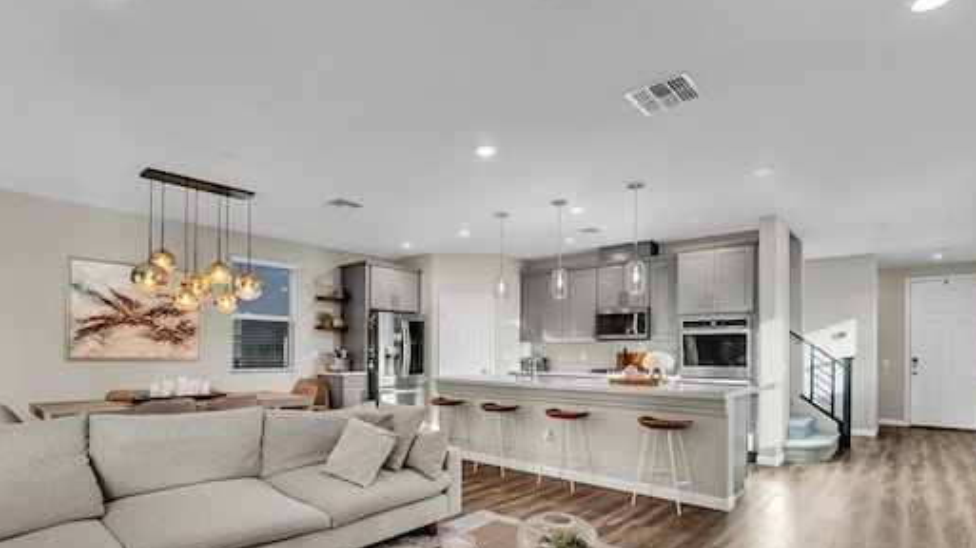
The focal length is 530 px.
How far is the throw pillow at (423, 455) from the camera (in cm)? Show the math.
Endpoints: (440, 430), (421, 475)
True size ~ 32.4 cm
Apparent size = sqrt((440 - 421)**2 + (475 - 430)**2) = 49 px
Distance = focal length * true size / apparent size = 530 * 32.4 / 49 = 350.4 cm
